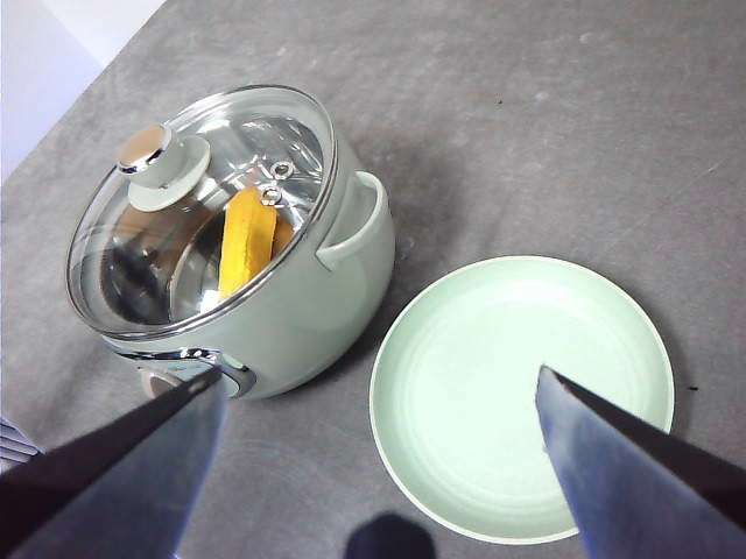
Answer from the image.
To put the matte pale green plate at (x=519, y=331) dead centre, is aiming the camera a bit more to the right the correct fix?
yes
Which half of a non-mirrored copy of this photo contains the lid at (x=211, y=195), right or left?
left
Seen from the camera, to align the gripper with the lid at (x=211, y=195), should I move the lid at (x=211, y=195) left or right?
right
